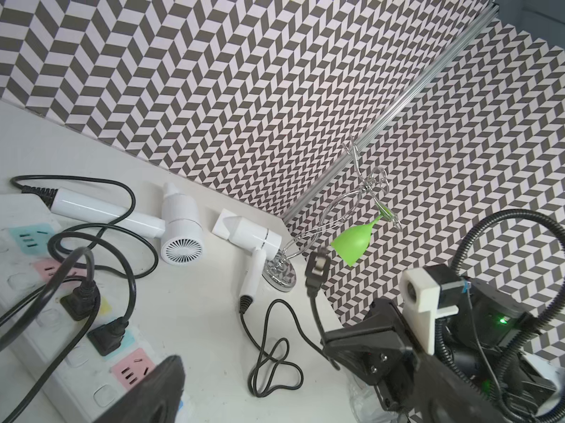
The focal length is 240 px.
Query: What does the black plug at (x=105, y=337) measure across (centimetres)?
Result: 3.6 cm
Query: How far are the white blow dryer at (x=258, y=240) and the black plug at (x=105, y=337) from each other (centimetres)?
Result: 36.5 cm
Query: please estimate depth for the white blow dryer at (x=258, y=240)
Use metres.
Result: 0.575 m
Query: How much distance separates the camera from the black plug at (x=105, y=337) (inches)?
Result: 9.3 in
